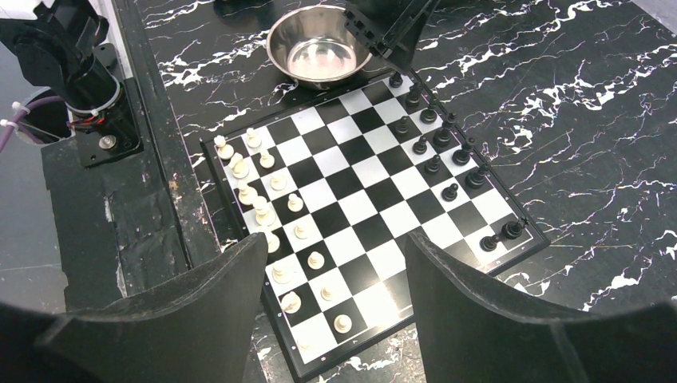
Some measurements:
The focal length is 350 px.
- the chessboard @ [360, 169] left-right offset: Right by 2.5 cm
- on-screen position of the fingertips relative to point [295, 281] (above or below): Above
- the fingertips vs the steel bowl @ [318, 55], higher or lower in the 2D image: Lower
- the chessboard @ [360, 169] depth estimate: 38.4 cm
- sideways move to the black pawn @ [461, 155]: Right by 13.8 cm
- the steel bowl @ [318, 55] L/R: Left
